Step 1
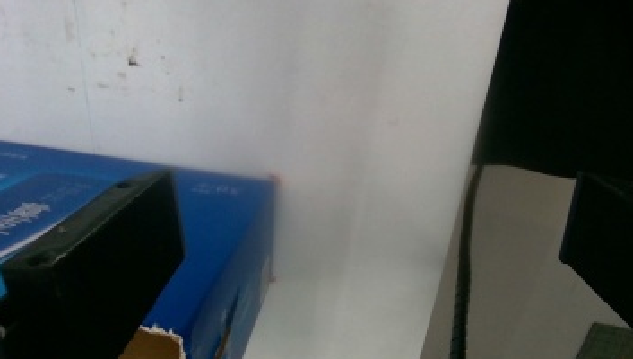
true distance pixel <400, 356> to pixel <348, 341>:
5.0 cm
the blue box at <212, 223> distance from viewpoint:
24.6 cm
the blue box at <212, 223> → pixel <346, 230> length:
11.7 cm
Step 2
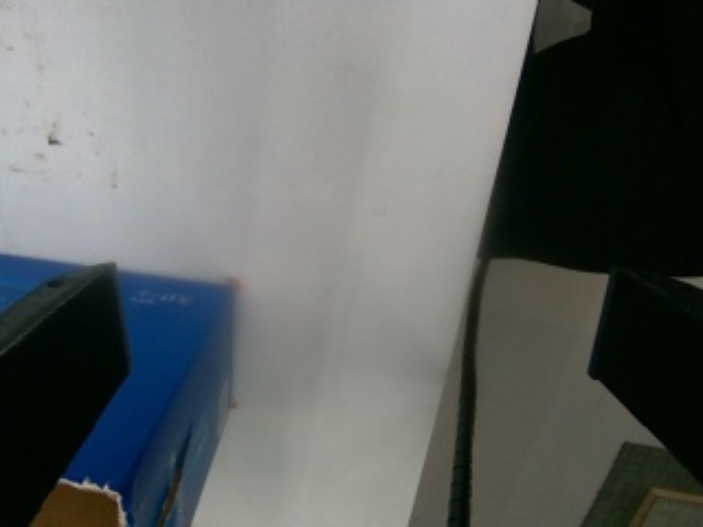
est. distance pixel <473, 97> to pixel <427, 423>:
21.6 cm
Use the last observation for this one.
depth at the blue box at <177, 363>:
21.9 cm
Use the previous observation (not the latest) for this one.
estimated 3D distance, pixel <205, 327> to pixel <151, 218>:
11.9 cm
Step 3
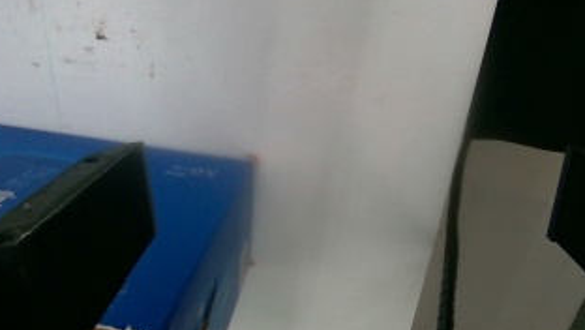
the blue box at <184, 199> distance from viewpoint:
25.2 cm
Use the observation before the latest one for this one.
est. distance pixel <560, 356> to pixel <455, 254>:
87.7 cm
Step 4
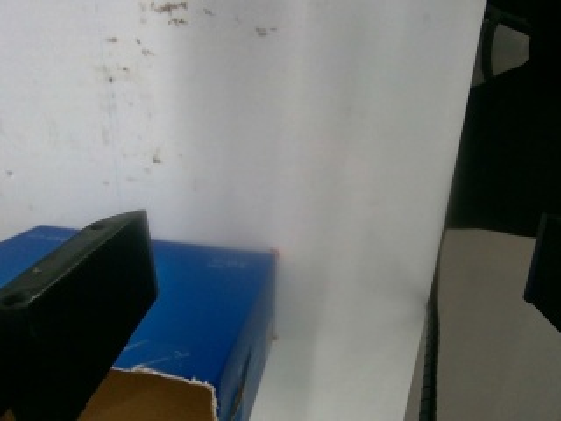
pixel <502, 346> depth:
103.7 cm
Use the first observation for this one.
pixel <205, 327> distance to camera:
18.7 cm
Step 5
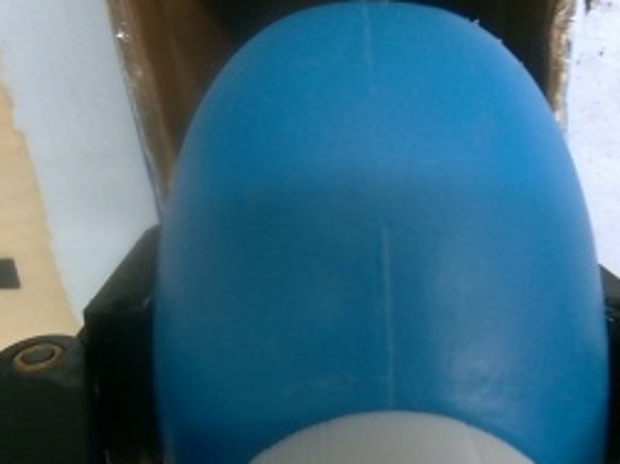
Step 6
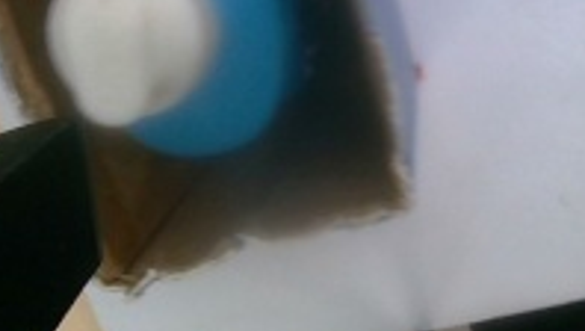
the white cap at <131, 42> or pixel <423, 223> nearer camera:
the white cap at <131, 42>
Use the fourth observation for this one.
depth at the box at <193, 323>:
25.7 cm
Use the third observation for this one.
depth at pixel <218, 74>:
28.2 cm
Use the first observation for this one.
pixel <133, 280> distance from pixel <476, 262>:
107.0 cm
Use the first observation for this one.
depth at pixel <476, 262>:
102.4 cm
